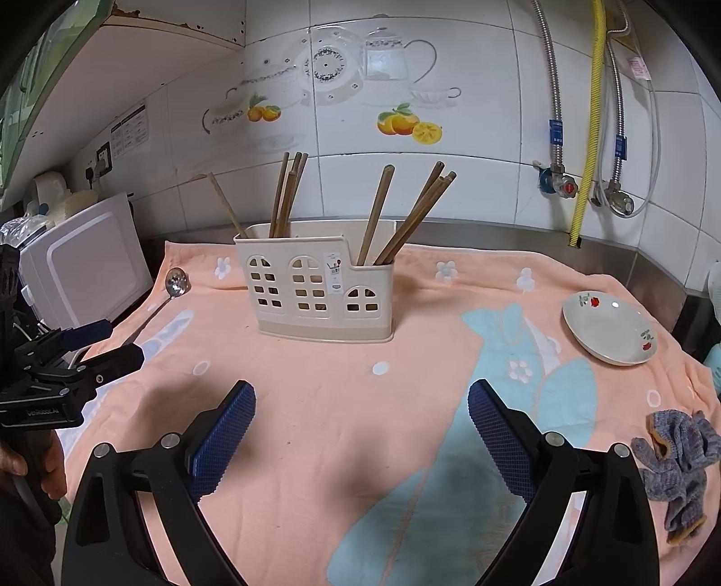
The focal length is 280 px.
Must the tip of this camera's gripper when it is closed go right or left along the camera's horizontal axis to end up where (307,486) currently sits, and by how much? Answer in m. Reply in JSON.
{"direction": "left", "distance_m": 0.046}

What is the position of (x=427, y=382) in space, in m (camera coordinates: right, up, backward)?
(0.076, -0.084, -0.295)

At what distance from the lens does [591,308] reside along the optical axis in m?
0.35

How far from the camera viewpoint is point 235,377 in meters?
0.31

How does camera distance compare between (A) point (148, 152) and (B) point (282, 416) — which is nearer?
(B) point (282, 416)

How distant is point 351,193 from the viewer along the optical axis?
433 millimetres

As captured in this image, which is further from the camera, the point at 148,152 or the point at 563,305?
the point at 148,152

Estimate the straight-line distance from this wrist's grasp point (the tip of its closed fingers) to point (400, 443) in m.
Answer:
0.14

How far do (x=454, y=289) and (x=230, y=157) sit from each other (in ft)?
1.54

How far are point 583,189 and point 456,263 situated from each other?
0.914ft

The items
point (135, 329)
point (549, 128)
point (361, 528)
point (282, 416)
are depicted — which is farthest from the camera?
point (135, 329)

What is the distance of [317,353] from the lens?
1.132 ft

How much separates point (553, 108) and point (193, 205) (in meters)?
0.71

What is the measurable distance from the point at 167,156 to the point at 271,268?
0.43 metres

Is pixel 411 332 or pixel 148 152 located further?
pixel 148 152

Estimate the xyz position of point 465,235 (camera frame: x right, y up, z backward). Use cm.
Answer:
(16.8, 11.3, -41.1)

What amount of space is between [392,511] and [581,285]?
17.97 inches

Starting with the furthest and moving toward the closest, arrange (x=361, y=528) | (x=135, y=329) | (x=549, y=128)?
1. (x=135, y=329)
2. (x=549, y=128)
3. (x=361, y=528)

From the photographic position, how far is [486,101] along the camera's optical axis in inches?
12.03

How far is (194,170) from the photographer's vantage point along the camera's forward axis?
441 mm

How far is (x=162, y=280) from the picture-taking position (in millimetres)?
506

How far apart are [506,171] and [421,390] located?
0.36 m

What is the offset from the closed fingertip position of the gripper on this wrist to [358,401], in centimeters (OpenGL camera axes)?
(-0.3, -6.2, -15.1)

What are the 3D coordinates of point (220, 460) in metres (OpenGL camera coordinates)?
(-0.046, -0.051, -0.073)

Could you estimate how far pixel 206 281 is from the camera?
0.51m

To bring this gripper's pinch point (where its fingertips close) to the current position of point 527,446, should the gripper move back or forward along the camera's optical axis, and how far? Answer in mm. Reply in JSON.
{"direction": "back", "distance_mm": 64}

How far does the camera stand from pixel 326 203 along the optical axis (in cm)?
45.0
